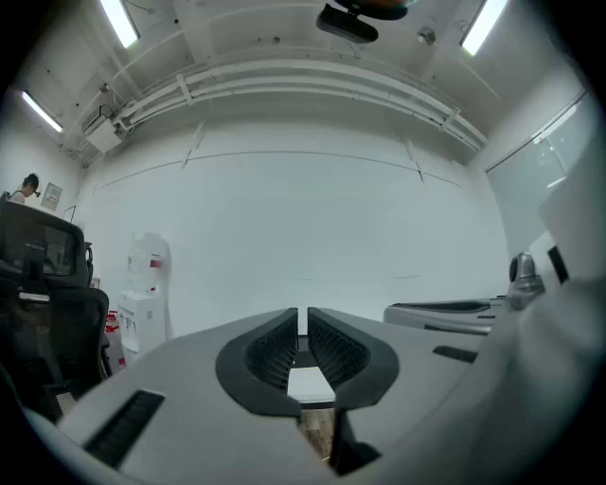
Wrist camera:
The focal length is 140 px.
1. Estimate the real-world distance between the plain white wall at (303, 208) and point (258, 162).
60.3 centimeters
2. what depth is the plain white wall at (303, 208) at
104.0 centimeters
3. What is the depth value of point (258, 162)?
113.1 centimeters
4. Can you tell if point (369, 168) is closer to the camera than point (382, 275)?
no
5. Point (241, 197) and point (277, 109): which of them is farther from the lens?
point (277, 109)
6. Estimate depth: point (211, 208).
102.1 centimeters
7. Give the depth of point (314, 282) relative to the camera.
92.4 centimeters
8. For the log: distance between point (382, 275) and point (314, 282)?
50.0 centimeters
